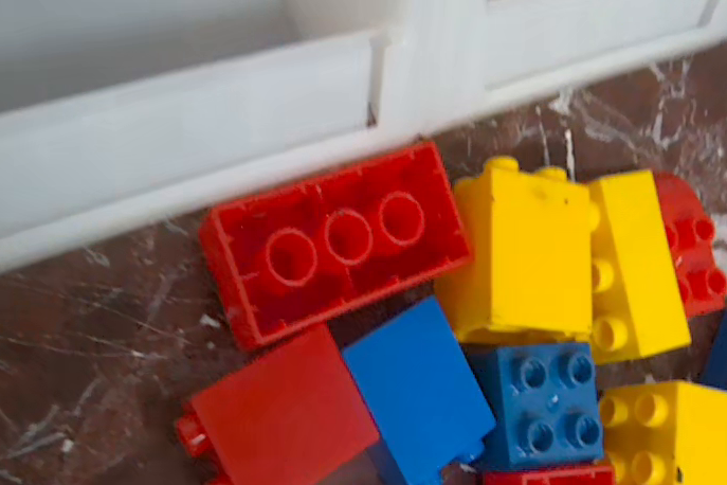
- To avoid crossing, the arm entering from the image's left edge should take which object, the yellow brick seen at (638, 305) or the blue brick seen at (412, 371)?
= the blue brick
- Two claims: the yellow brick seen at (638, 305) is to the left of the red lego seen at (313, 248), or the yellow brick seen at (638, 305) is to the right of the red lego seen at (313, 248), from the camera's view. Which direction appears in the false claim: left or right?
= left
